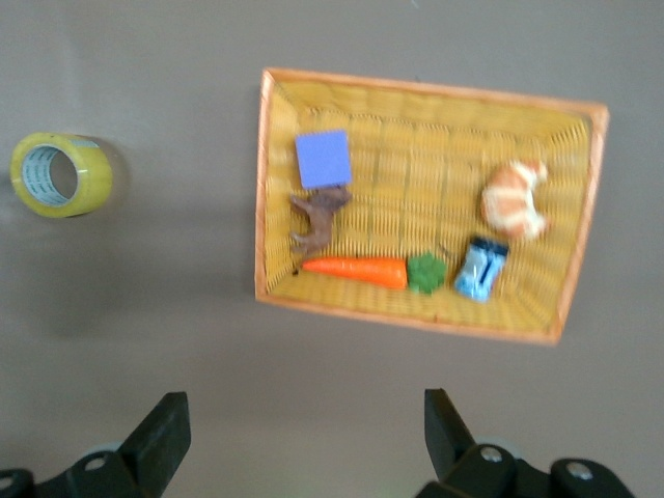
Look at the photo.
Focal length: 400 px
Operator: Sideways distance, fingertips to the yellow basket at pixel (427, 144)? (Unit: metres)
Robot: 0.135 right
Operator: Report the distance the yellow basket lies ahead of the fingertips along the gripper's heading. (Unit: metres)
Robot: 0.375
Operator: Based on the wrist camera, what up or down move of the end effector aligns it with the yellow basket? (Unit: metres)
Robot: 0.155 up
